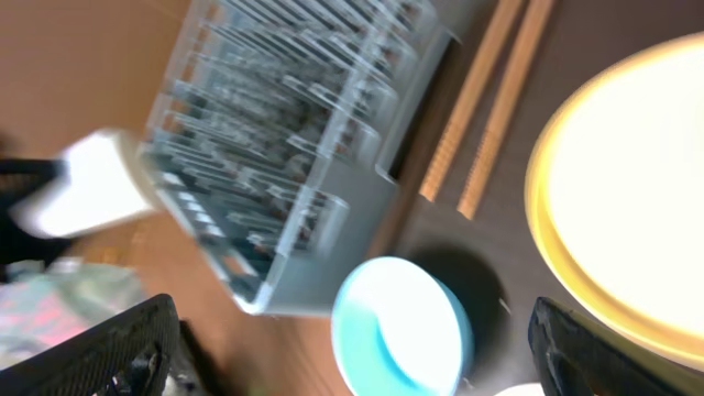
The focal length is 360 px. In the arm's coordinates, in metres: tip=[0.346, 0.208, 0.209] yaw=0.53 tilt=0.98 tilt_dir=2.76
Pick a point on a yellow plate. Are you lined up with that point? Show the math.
Yellow plate: at (673, 341)
Spot straight below the gripper: (557, 314)
Offset right in the image ≈ 0.057 m
Offset up in the image ≈ -0.013 m
Image right, in the arm's axes = (cos(yaw), sin(yaw)) = (cos(0.53), sin(0.53)) = (0.863, 0.506)
Image up, in the arm's axes = (-sin(yaw), cos(yaw)) = (-0.506, 0.863)
Move = offset right × image right + offset up × image up = 0.057 × (0.863, 0.506) + (-0.013) × (-0.506, 0.863) = (0.056, 0.018) m
Goal = tip + move = (0.346, 0.208) + (0.056, 0.018) = (0.402, 0.226) m
Length of the move = √(0.056² + 0.018²) = 0.059 m
Lined up (within 0.02 m)? 0.059 ≥ 0.02, so no
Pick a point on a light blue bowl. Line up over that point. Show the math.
Light blue bowl: at (387, 285)
Spot straight below the gripper: (557, 314)
Offset right in the image ≈ -0.125 m
Offset up in the image ≈ 0.022 m
Image right, in the arm's axes = (cos(yaw), sin(yaw)) = (cos(0.53), sin(0.53)) = (0.863, 0.506)
Image up, in the arm's axes = (-sin(yaw), cos(yaw)) = (-0.506, 0.863)
Move = offset right × image right + offset up × image up = -0.125 × (0.863, 0.506) + 0.022 × (-0.506, 0.863) = (-0.119, -0.044) m
Goal = tip + move = (0.346, 0.208) + (-0.119, -0.044) = (0.227, 0.164) m
Length of the move = √((-0.119)² + (-0.044)²) = 0.127 m
Lined up already (within 0.02 m)? 0.127 ≥ 0.02, so no
